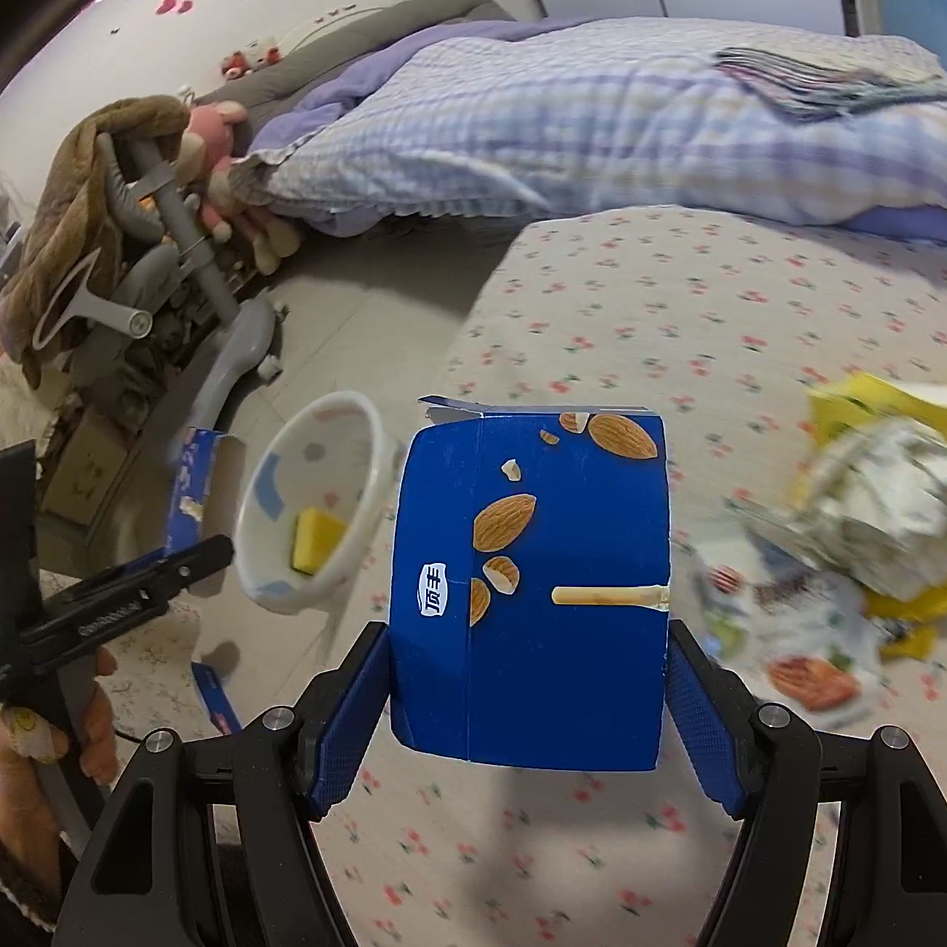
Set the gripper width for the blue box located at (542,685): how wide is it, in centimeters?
7.0
